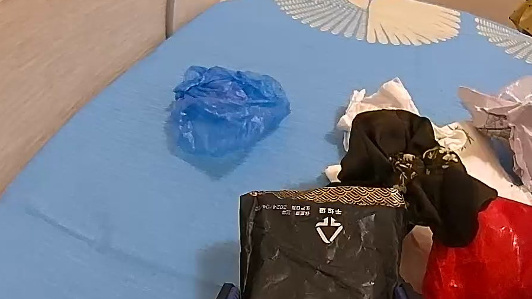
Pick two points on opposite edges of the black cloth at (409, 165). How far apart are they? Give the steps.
Physical span: about 6.6 cm
Edge pixels: (351, 131), (481, 208)
Span in pixels = sqrt((481 - 351)^2 + (208 - 131)^2) = 151 px
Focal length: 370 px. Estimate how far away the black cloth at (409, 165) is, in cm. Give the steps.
Depth = focal length * physical span / span in pixels = 370 * 6.6 / 151 = 16.2 cm
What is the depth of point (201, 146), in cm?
21.5
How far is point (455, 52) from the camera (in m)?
0.383
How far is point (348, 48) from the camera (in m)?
0.358
